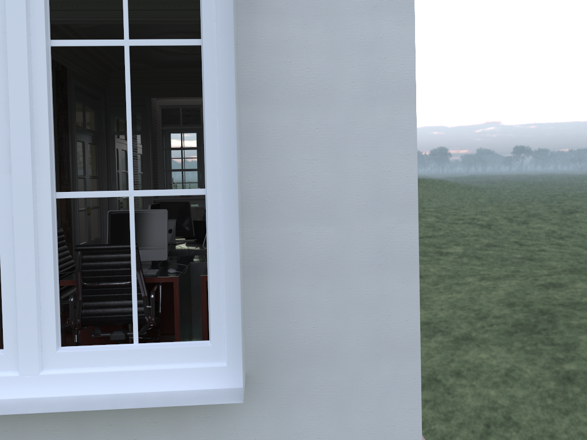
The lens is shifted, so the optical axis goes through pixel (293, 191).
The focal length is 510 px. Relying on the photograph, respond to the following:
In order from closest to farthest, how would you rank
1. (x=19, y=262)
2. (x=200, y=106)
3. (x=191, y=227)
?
(x=19, y=262) < (x=191, y=227) < (x=200, y=106)

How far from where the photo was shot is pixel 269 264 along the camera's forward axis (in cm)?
199

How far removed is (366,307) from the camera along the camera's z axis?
6.62 ft

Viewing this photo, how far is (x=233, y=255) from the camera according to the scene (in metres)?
1.84

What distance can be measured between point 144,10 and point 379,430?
141 inches

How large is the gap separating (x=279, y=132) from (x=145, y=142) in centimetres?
577

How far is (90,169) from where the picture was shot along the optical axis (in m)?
6.79

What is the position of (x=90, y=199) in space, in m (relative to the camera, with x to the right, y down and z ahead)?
(-2.70, 0.10, 6.73)

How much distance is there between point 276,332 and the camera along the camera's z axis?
2.00 meters

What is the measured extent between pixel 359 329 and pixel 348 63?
105cm

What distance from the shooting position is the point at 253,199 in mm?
1978

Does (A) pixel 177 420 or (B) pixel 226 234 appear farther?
(A) pixel 177 420

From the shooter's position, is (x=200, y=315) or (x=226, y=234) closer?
(x=226, y=234)

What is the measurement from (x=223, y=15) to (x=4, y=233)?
110cm

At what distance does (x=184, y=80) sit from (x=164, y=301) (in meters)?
3.65

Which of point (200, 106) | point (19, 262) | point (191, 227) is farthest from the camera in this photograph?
point (200, 106)

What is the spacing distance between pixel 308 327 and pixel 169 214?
4079mm

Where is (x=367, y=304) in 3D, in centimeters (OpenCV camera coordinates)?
(30, 45, 202)

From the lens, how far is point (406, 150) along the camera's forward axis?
201cm

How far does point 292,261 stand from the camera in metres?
1.99

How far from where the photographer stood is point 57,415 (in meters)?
1.95

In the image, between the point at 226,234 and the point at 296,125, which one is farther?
the point at 296,125

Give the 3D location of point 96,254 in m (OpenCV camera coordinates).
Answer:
(-1.36, 0.44, 3.50)
